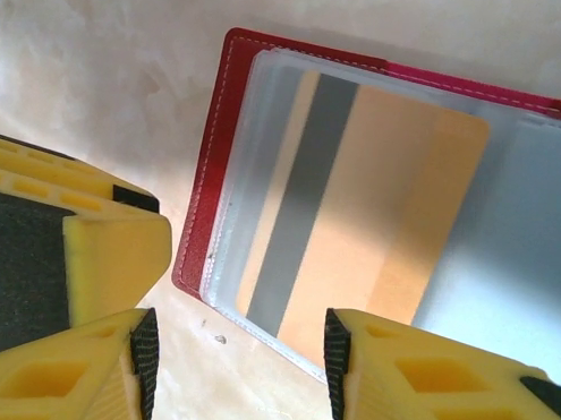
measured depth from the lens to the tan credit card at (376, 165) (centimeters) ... 12.9
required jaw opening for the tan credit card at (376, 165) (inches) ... 2.2
